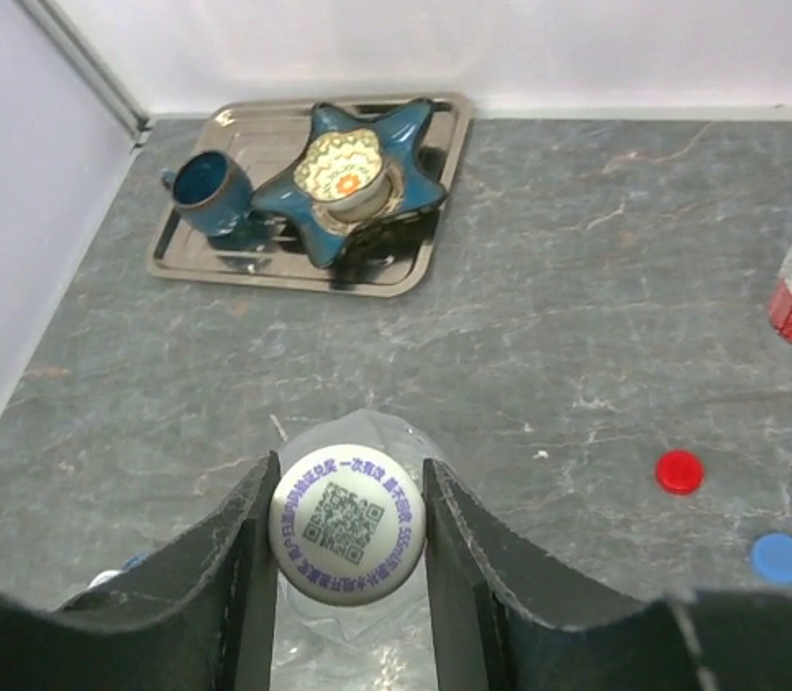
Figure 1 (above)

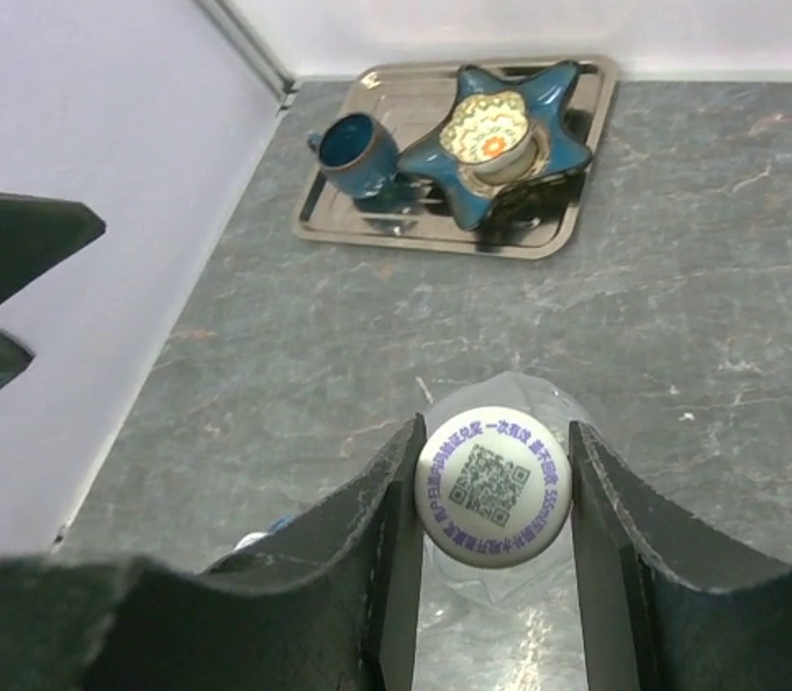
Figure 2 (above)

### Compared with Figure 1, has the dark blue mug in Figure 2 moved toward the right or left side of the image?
Right

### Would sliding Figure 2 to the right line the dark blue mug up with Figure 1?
No

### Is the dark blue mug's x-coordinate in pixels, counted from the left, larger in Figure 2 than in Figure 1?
Yes

